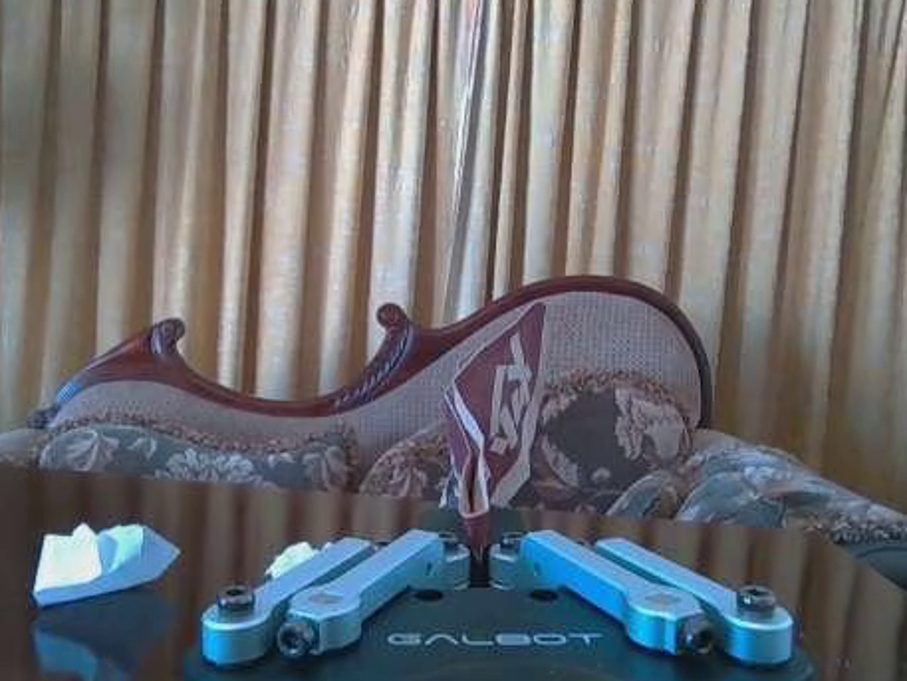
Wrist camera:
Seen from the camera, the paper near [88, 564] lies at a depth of 469 millimetres.
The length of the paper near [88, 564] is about 82 millimetres.
